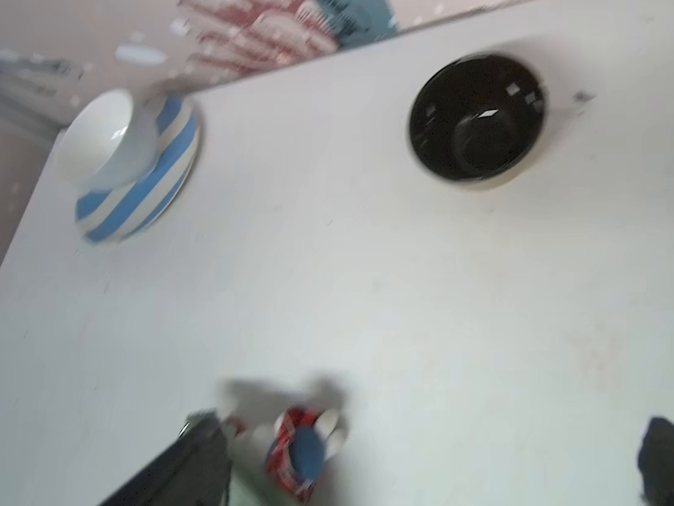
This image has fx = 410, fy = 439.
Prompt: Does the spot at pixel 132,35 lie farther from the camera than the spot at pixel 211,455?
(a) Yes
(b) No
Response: a

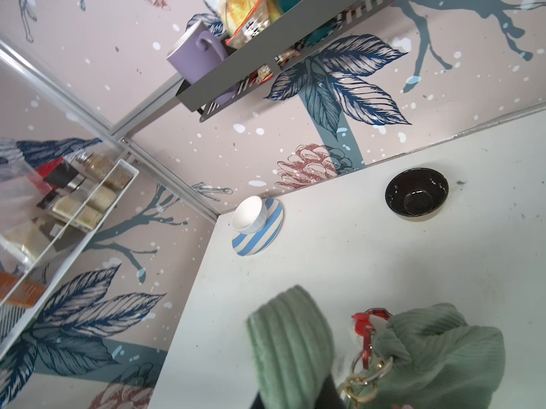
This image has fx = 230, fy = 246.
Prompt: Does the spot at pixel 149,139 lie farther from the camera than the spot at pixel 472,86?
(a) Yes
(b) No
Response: a

